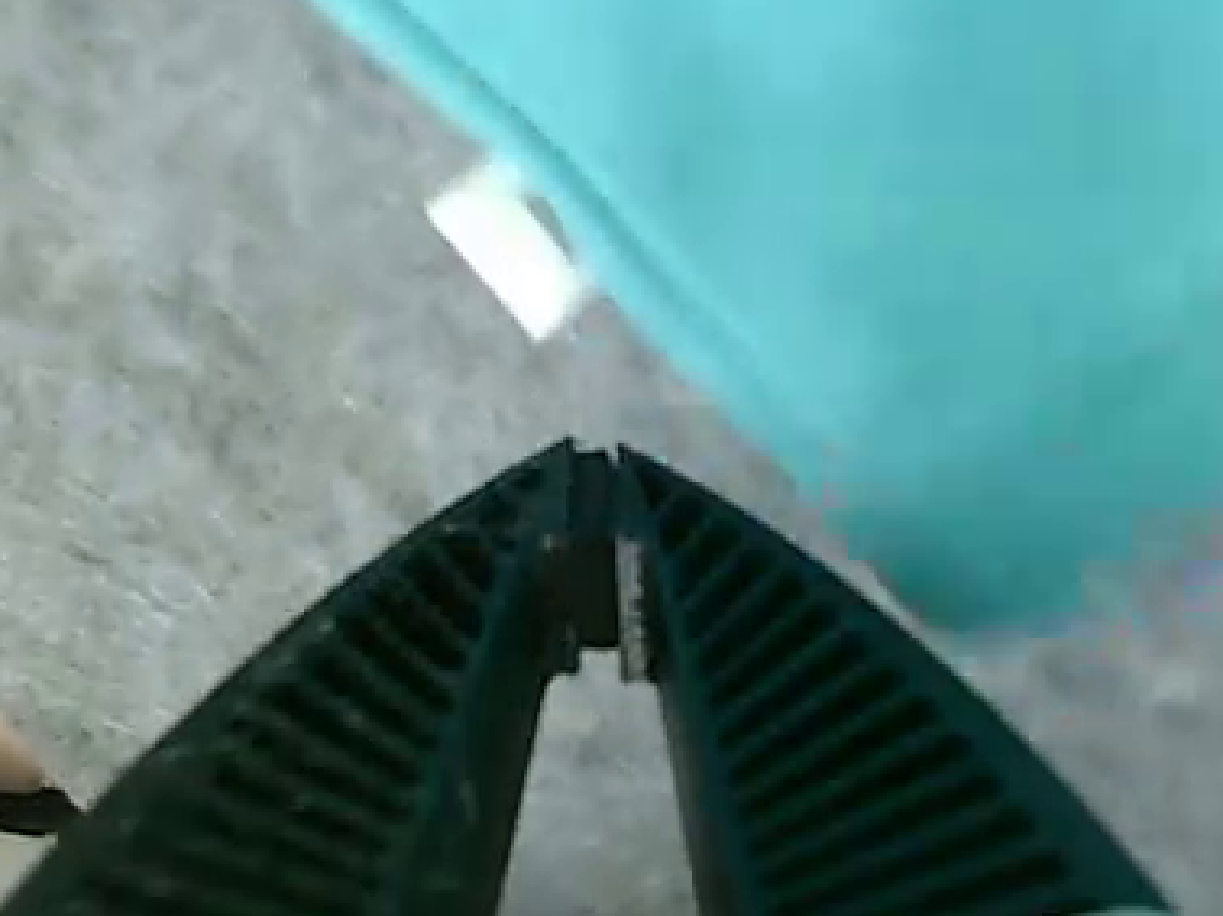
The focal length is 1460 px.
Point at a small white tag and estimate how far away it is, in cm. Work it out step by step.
Location: (503, 254)
Opposite edges: (456, 179), (575, 316)
Apparent span = sqrt((575 - 456)**2 + (316 - 179)**2) = 181 px
Physical span ~ 1.9 cm
Depth = focal length * physical span / apparent span = 1460 * 1.9 / 181 = 15.3 cm
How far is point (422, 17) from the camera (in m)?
0.14
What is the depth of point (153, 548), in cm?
20.3
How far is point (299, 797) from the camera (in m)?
0.09
